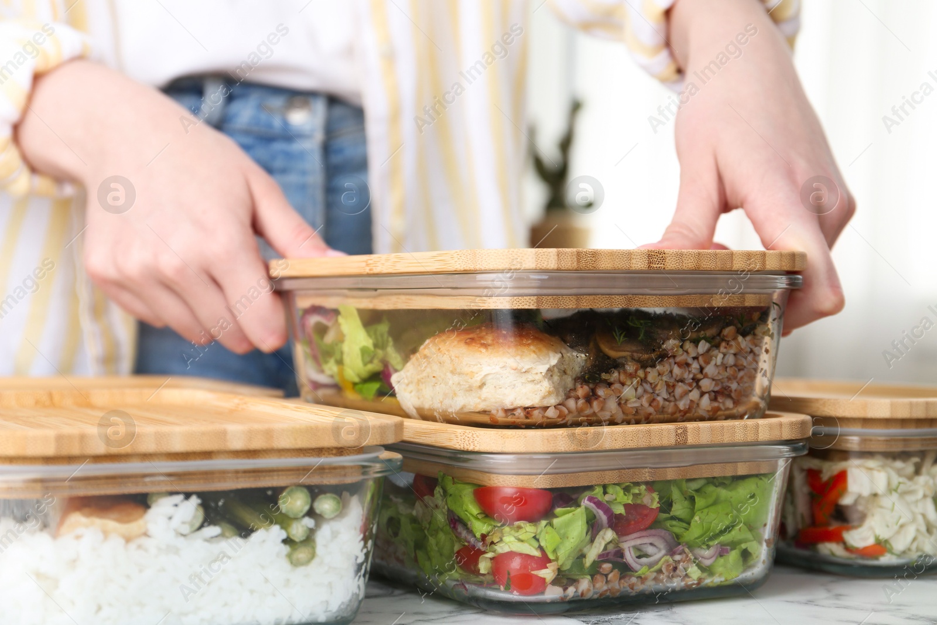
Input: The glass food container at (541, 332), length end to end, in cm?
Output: 19.9
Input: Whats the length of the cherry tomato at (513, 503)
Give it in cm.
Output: 3.0
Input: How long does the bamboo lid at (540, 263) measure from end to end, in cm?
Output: 21.7
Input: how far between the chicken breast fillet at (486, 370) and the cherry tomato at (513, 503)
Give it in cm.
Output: 5.3
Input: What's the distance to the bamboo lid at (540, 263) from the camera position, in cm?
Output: 52.1
